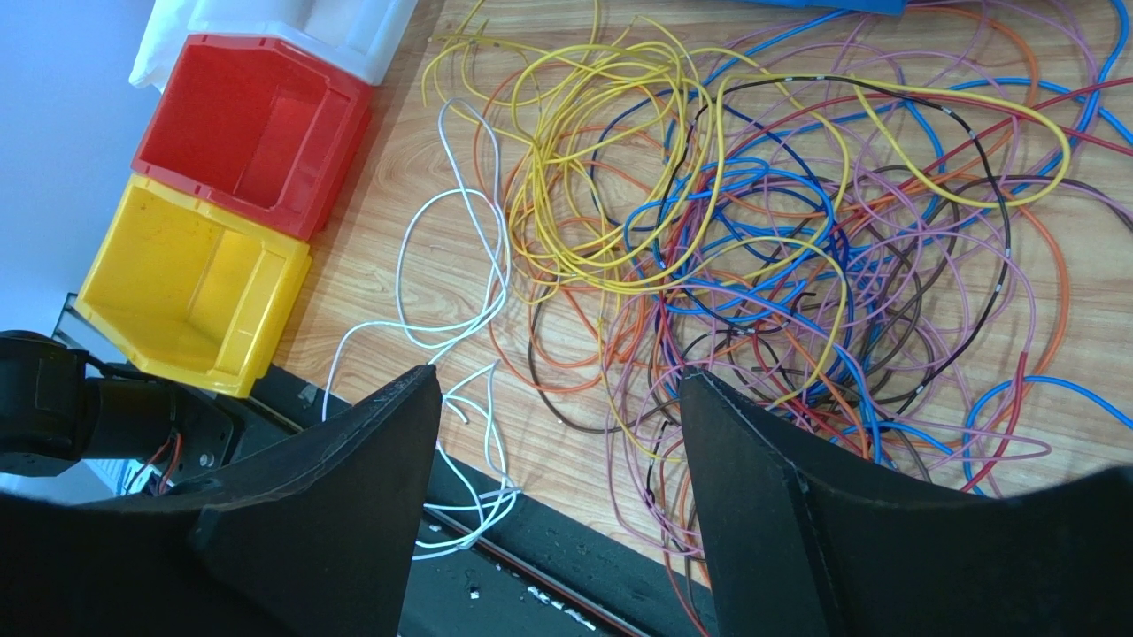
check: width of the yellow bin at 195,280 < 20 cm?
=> yes
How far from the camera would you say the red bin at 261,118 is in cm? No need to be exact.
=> roughly 51 cm
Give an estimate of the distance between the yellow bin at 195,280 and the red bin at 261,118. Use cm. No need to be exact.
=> roughly 16 cm
